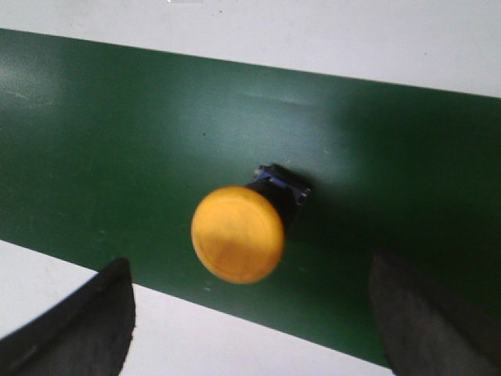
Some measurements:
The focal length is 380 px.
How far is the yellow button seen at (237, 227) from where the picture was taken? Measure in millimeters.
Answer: 144
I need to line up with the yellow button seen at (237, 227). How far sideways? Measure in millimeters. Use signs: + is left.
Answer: 7
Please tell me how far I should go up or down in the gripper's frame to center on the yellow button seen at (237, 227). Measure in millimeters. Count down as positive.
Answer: -3
